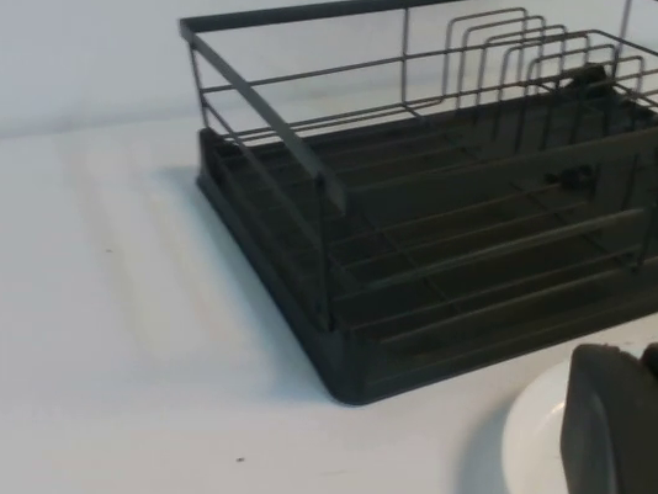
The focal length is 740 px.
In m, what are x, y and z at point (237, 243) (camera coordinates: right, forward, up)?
(-0.064, 0.520, 0.003)

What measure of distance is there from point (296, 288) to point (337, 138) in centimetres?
24.3

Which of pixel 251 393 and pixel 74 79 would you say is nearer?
pixel 251 393

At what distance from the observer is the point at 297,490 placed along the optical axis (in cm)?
35.1

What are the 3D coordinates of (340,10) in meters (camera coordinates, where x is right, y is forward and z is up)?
(0.009, 0.547, 0.173)

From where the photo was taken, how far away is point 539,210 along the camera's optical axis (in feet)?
1.75

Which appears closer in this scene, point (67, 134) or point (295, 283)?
point (295, 283)

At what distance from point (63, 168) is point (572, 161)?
1.357 ft

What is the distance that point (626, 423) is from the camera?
8.8 cm

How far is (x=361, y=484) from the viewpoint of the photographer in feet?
1.16

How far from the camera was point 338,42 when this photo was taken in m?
0.69

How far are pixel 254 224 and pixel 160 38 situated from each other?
0.735 feet

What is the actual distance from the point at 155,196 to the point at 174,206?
0.074 ft

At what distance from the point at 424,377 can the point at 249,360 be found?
0.326 ft

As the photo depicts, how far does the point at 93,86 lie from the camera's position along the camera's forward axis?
63.3 centimetres

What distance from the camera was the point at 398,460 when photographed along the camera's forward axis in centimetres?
36.5

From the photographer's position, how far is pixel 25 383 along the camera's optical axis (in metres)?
0.41

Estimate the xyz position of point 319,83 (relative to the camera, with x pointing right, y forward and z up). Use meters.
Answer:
(-0.009, 0.705, 0.155)

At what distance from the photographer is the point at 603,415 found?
91 mm

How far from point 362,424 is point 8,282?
0.25 metres

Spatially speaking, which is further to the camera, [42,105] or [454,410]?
[42,105]
